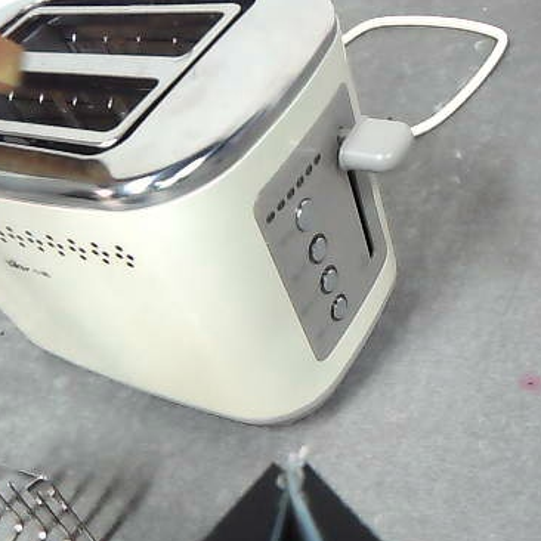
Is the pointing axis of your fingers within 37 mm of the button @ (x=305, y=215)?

yep

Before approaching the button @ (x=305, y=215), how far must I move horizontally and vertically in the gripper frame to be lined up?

2 mm right, 21 mm up

